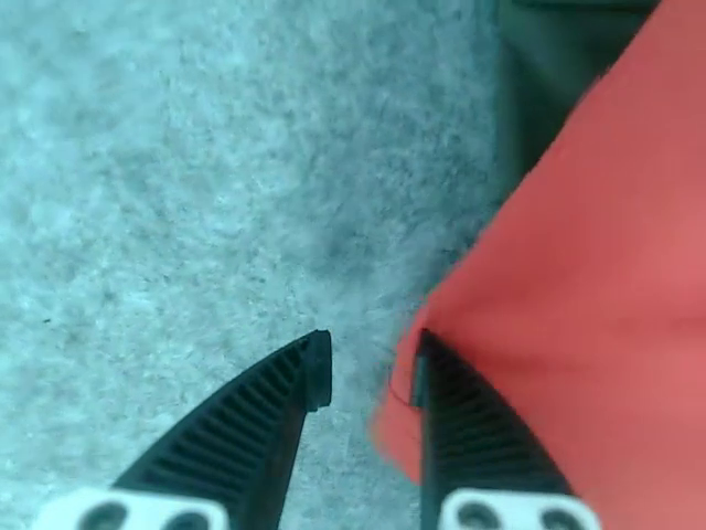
From this vantage point, how far off is the spot at <32, 171>? In inches, please. Number only.
4.9
Estimate how far from the lens the spot at <33, 330> is. In inches, please. Number only.
5.5
Which is nearer to us in this shot, the spot at <370, 371> or the spot at <96, 42>?
spot at <96, 42>
Is the spot at <562, 129> set back farther from the camera than the spot at <533, 442>?
Yes
the camera and the spot at <685, 419> less than 11 inches apart?
Yes
